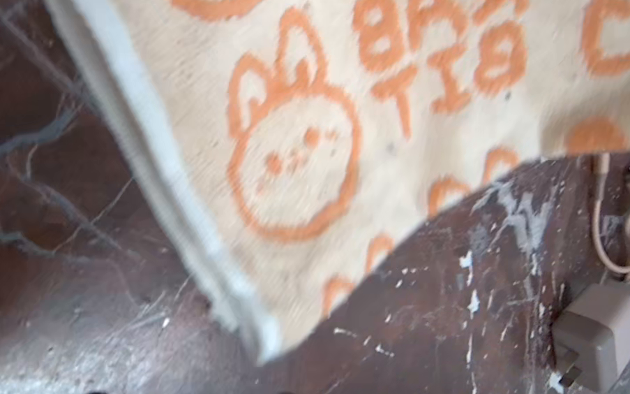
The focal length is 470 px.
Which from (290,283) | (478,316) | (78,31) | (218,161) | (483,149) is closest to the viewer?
(78,31)

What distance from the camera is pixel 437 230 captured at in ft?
0.786

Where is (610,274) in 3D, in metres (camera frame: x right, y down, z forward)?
(0.205, 0.049, 0.416)

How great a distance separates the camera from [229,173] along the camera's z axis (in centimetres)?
12.5

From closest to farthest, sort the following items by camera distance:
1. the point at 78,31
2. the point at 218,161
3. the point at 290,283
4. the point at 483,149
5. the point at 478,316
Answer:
the point at 78,31, the point at 218,161, the point at 290,283, the point at 483,149, the point at 478,316

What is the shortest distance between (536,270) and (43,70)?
29.9 centimetres

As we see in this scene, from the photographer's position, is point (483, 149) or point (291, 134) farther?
point (483, 149)

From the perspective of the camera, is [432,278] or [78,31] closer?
[78,31]

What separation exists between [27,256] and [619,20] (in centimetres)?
17.8

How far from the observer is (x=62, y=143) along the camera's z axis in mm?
107

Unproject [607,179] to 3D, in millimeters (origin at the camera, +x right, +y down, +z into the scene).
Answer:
(192, -14, 387)

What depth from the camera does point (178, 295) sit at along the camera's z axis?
139 millimetres

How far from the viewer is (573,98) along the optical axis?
17.2cm

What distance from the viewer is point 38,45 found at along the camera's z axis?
99 millimetres

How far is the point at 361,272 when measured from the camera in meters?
0.171

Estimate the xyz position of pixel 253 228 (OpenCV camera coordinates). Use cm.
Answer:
(-1.9, 0.8, 13.7)

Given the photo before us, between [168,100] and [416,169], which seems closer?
[168,100]

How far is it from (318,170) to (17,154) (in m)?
0.084

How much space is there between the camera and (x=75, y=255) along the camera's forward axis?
0.114 metres

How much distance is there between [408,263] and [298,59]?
12.5 cm

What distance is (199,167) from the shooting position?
0.119 meters

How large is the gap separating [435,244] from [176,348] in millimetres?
138

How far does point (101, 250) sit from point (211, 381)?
0.193ft
